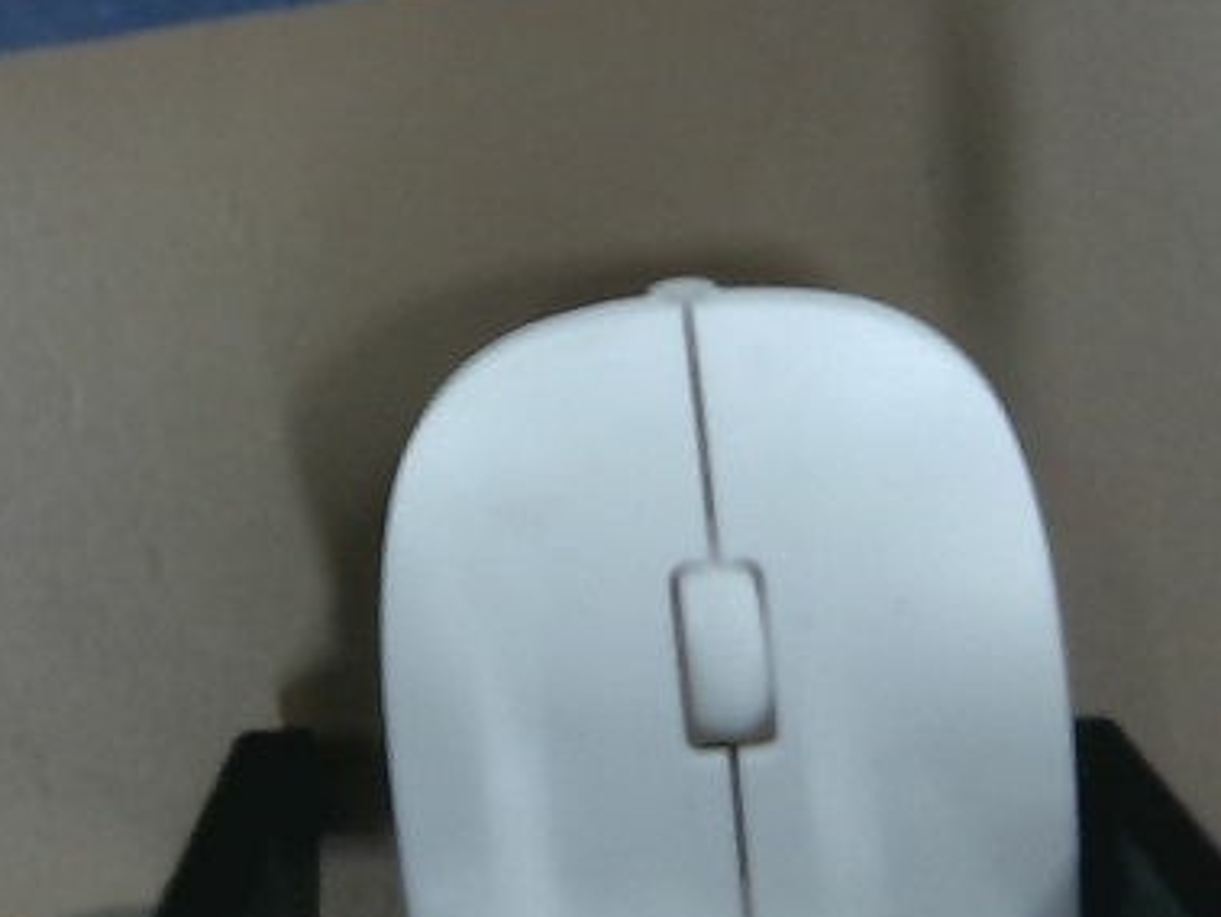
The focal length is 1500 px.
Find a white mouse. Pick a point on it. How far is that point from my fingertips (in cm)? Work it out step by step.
Where the fingertips would meet: pixel (669, 782), depth ≈ 16.0 cm
White mouse: pixel (721, 637), depth ≈ 12.2 cm
Ahead = object depth - fingertip depth = 12.2 - 16.0 = -3.8 cm
Right of the fingertips ≈ 0.1 cm
Down from the fingertips ≈ -2.6 cm
Total distance = sqrt(ahead^2 + right^2 + down^2) = sqrt((-3.8)^2 + 0.1^2 + (-2.6)^2) = 4.6 cm
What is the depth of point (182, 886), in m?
0.120
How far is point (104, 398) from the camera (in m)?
0.140
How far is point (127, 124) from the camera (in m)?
0.133
